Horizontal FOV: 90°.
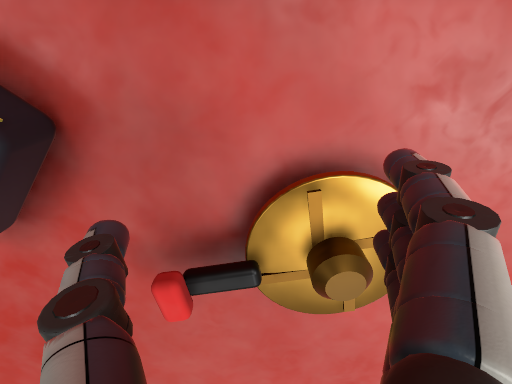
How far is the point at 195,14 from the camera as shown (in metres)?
0.190

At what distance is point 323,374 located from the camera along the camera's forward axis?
0.403m

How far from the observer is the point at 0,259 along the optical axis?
292 millimetres

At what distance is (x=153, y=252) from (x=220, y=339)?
170mm

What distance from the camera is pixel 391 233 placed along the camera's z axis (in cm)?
11.4

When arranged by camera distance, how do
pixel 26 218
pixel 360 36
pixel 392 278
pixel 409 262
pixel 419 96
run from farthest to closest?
pixel 26 218, pixel 419 96, pixel 360 36, pixel 392 278, pixel 409 262

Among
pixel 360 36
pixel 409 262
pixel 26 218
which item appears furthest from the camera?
pixel 26 218

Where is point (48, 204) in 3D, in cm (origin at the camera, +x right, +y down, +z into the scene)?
(-21.2, 1.3, 26.1)

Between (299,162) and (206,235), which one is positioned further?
(206,235)

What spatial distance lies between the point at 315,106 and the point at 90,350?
8.46 inches

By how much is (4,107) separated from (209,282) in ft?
0.700

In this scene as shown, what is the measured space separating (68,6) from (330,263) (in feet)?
0.937

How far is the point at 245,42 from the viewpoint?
19.9cm

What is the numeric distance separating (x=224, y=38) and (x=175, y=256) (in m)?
0.226

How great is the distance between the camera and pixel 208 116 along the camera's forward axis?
224 millimetres

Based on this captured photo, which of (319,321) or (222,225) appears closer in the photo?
(222,225)

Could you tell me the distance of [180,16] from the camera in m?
0.191

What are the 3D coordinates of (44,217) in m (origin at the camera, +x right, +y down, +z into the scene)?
(-0.222, 0.027, 0.268)

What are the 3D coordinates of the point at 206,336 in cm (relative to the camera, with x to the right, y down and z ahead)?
(-6.9, 20.2, 35.7)

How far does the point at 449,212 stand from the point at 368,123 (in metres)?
0.180

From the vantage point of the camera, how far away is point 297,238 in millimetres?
246

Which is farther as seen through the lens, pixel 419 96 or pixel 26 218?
pixel 26 218

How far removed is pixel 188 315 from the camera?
0.248 m
